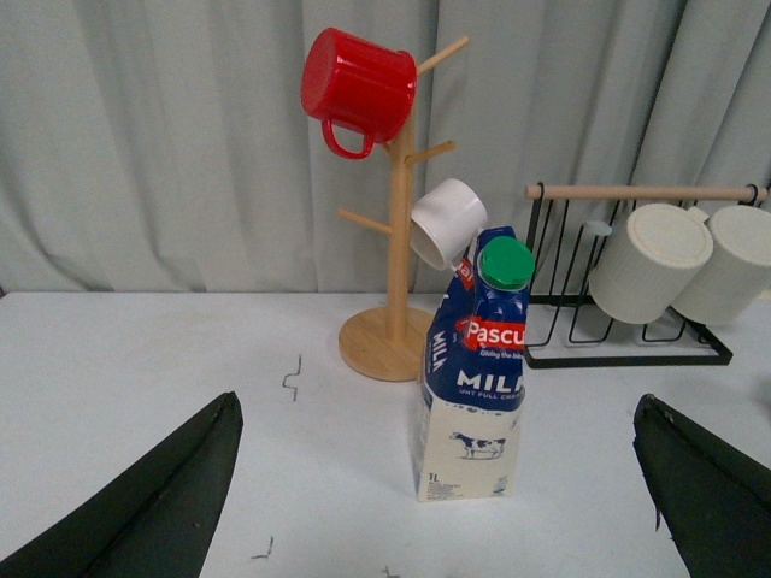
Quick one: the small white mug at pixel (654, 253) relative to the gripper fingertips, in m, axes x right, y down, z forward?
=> 0.226, -0.059, 0.315
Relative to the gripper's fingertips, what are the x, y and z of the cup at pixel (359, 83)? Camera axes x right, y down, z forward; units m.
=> -0.028, -0.178, 0.250
